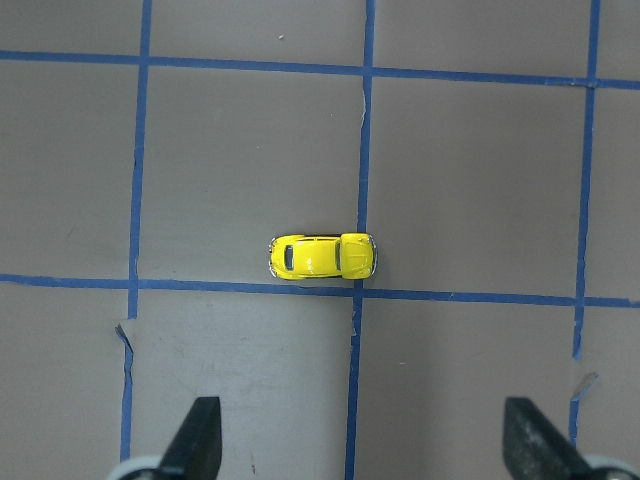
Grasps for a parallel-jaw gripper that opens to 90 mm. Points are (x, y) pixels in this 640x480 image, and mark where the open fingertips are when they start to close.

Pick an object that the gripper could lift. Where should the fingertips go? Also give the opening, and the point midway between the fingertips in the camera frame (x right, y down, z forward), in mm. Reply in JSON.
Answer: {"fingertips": [[323, 228], [324, 284]], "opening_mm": 60, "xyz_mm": [-1, 18, 488]}

